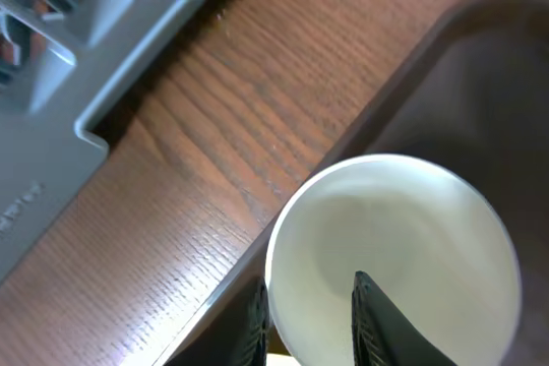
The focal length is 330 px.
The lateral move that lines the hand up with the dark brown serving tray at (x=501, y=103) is 11.2 cm right.
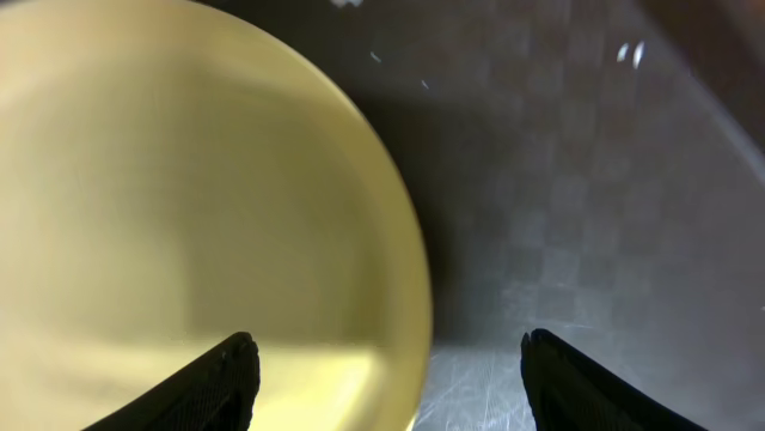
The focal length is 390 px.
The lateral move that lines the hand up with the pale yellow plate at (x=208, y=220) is 6.0 cm left.
